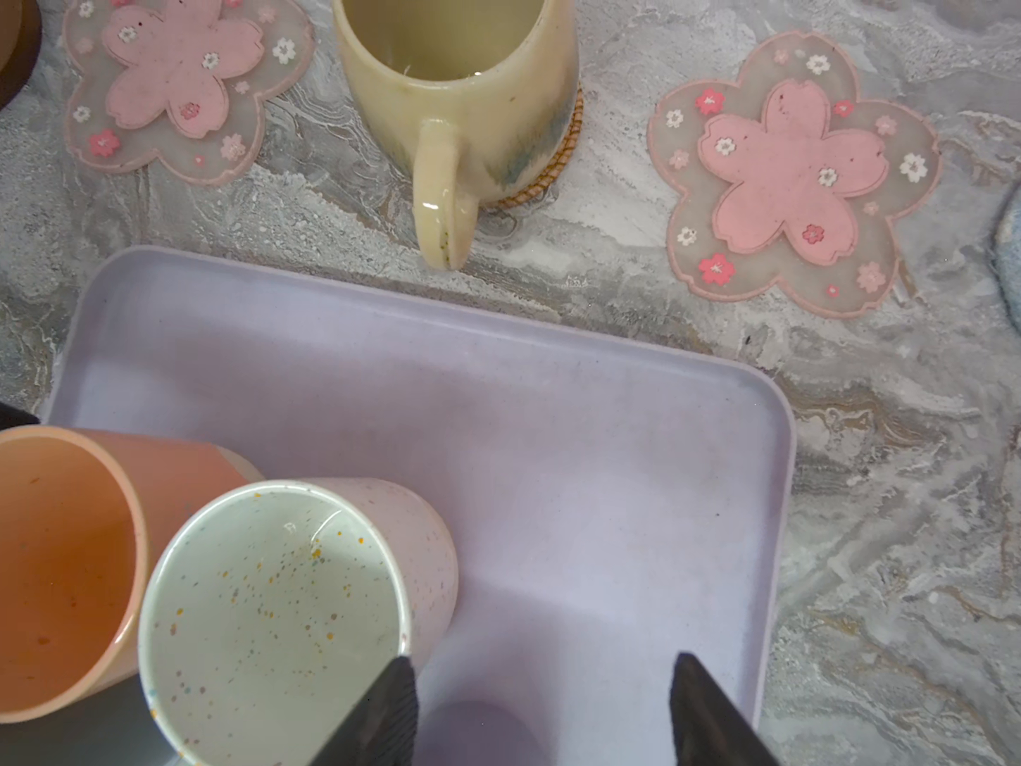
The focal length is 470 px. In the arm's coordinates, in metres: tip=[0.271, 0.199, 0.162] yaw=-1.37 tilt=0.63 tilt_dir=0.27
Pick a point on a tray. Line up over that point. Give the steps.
Tray: pixel (599, 459)
Spot straight below the gripper: (552, 575)
Offset right in the picture ≈ 0.025 m
Offset up in the picture ≈ 0.055 m
Picture right, in the arm's axes = (cos(yaw), sin(yaw)) = (cos(-1.37), sin(-1.37)) = (0.199, -0.980)
Picture up, in the arm's axes = (-sin(yaw), cos(yaw)) = (0.980, 0.199)
Move = offset right * picture right + offset up * picture up = 0.025 * (0.199, -0.980) + 0.055 * (0.980, 0.199) = (0.059, -0.014) m
Target = tip + move = (0.271, 0.199) + (0.059, -0.014) = (0.330, 0.185) m
Length of the move = sqrt(0.059^2 + (-0.014)^2) = 0.061 m
Lined up to begin with (within 0.02 m)? 0.061 >= 0.02, so no
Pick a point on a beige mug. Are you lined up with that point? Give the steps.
Beige mug: pixel (500, 80)
Spot straight below the gripper: (552, 575)
Offset right in the picture ≈ -0.018 m
Offset up in the picture ≈ 0.176 m
Picture right, in the arm's axes = (cos(yaw), sin(yaw)) = (cos(-1.37), sin(-1.37)) = (0.199, -0.980)
Picture up, in the arm's axes = (-sin(yaw), cos(yaw)) = (0.980, 0.199)
Move = offset right * picture right + offset up * picture up = -0.018 * (0.199, -0.980) + 0.176 * (0.980, 0.199) = (0.169, 0.053) m
Target = tip + move = (0.271, 0.199) + (0.169, 0.053) = (0.440, 0.252) m
Length of the move = sqrt(0.169^2 + 0.053^2) = 0.177 m
Lined up (within 0.02 m)? 0.177 >= 0.02, so no
